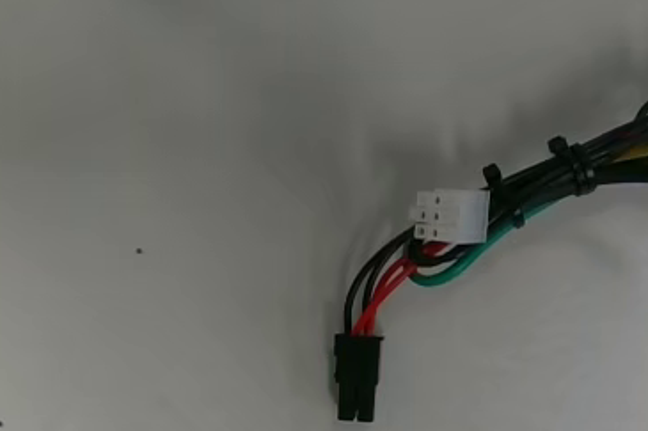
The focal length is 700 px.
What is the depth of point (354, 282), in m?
0.212
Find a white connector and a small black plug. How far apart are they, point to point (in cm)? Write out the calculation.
White connector: at (434, 215), depth ≈ 18.1 cm
Small black plug: at (355, 366), depth ≈ 20.6 cm
Offset across the image ≈ 4.7 cm
Depth offset = 20.6 - 18.1 = 2.5 cm
Total distance = √(offset across the image² + depth offset²) = √(4.7² + 2.5²) = 5.3 cm
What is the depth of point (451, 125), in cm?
22.2
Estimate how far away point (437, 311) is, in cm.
21.8
